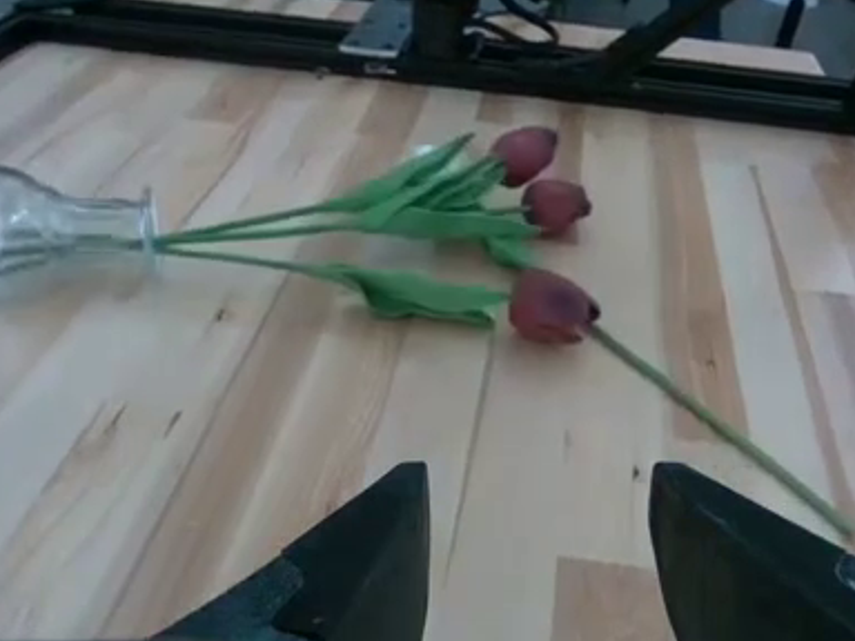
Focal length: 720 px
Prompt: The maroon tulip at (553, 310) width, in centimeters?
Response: 4.4

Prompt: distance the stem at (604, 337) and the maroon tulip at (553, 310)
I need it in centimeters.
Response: 3.9

